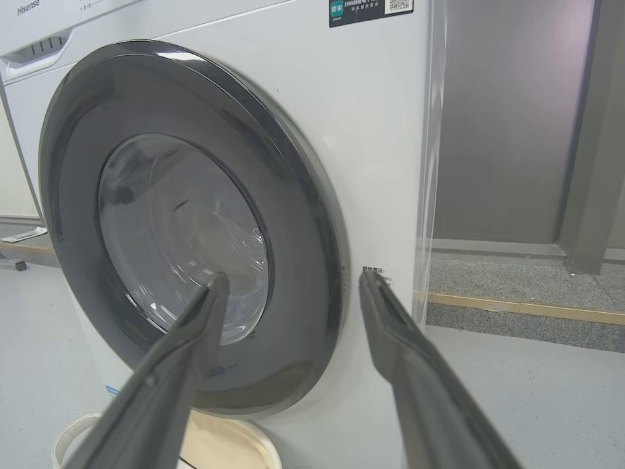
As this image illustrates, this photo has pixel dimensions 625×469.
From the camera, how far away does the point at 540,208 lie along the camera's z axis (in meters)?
1.087

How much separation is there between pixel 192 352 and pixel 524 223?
127.6 centimetres

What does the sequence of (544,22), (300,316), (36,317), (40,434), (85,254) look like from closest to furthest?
(300,316)
(85,254)
(40,434)
(544,22)
(36,317)

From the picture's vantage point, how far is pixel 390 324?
0.087m

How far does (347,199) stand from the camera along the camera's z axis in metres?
0.335

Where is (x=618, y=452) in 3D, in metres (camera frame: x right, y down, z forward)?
(0.588, 0.419, 0.621)

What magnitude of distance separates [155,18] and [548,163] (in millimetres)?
1133

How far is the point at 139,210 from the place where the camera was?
1.613 feet

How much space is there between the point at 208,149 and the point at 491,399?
2.656 feet

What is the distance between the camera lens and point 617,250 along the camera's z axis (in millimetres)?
1048

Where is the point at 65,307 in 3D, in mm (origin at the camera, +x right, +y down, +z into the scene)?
(-1056, 314, 1323)

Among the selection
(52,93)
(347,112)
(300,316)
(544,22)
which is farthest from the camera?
(544,22)

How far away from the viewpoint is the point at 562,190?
1.049m

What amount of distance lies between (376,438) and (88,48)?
2.058 feet

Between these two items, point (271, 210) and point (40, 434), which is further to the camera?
point (40, 434)

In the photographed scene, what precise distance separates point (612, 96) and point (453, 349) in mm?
800

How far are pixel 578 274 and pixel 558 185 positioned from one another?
285 mm

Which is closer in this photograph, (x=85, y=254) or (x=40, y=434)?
(x=85, y=254)

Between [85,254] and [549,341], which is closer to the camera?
[85,254]

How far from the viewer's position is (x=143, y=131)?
15.60 inches

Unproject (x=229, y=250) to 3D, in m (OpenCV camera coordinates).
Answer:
(-0.118, 0.022, 0.457)

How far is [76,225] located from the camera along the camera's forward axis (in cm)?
48.5

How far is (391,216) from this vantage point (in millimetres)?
326
